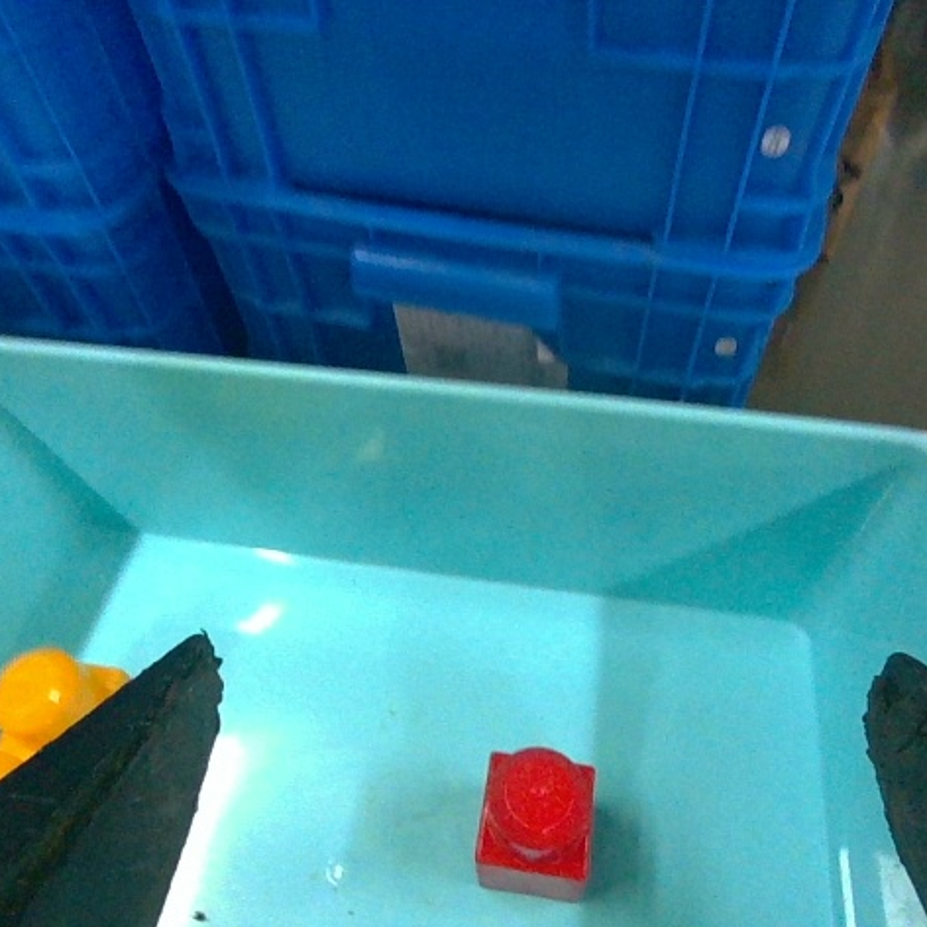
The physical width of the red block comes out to 31 millimeters.
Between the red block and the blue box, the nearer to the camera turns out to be the red block.
